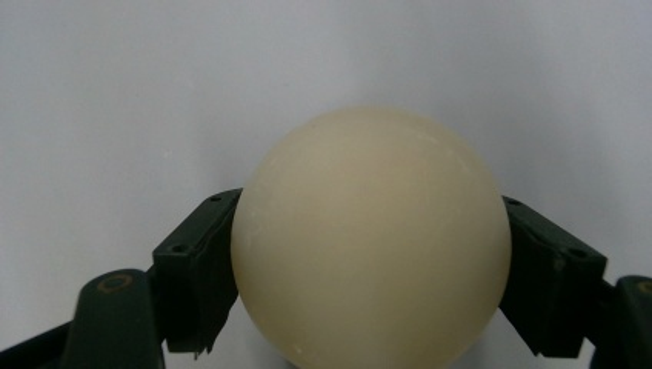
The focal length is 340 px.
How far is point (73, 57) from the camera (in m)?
0.112
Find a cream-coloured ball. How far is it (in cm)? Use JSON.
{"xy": [372, 248], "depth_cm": 5.9}
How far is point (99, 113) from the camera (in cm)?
11.2
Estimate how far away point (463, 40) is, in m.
0.109
